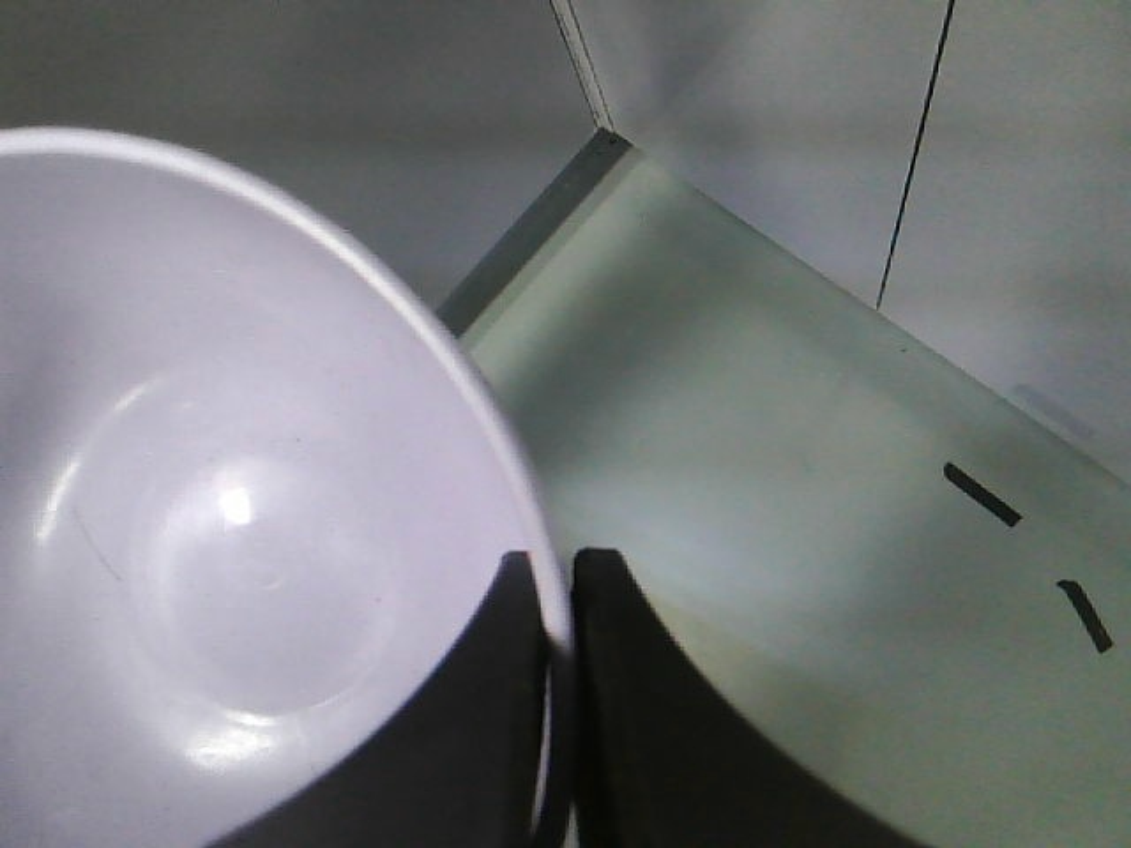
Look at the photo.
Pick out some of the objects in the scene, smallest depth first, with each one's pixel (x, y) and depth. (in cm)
1. small black strip: [1094, 626], 98.7 cm
2. small black strip: [955, 474], 106.7 cm
3. small black strip: [605, 151], 124.4 cm

